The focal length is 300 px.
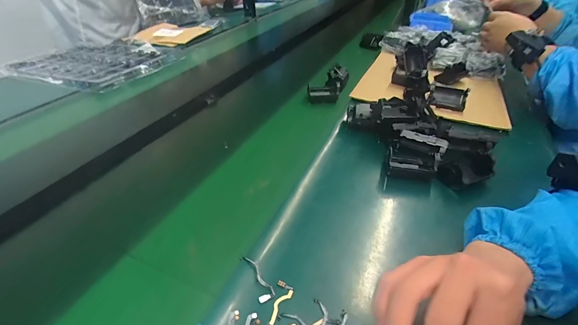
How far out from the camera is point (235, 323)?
0.274m

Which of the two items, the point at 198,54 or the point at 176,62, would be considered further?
the point at 198,54

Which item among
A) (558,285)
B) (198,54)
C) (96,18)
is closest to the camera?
(558,285)

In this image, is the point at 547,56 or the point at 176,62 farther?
the point at 176,62

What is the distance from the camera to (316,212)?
38.5 cm

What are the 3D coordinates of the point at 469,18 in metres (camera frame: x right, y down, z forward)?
(0.721, -0.576, 1.189)

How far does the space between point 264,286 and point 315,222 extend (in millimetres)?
107

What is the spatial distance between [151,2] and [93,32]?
0.252 meters

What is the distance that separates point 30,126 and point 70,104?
0.093 metres

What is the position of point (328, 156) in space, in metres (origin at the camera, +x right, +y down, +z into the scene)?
(0.065, -0.010, 0.488)

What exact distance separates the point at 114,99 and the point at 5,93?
0.362 m

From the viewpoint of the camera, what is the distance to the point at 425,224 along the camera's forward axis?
37.6 centimetres

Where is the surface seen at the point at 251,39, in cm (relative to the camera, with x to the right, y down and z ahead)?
(-16.7, -55.7, 134.0)

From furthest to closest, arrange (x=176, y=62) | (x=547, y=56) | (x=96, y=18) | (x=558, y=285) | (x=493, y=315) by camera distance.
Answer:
(x=96, y=18) → (x=176, y=62) → (x=547, y=56) → (x=558, y=285) → (x=493, y=315)

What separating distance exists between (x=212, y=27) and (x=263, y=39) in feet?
1.333

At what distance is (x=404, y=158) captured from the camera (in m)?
0.463

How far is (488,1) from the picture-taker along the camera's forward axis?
819 mm

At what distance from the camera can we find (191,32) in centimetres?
110.6

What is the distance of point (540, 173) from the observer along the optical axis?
0.554 metres

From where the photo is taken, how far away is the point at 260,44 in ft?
4.903

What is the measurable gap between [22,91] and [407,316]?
3.717 feet

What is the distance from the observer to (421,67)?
0.770 meters

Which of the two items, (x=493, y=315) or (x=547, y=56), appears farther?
(x=547, y=56)
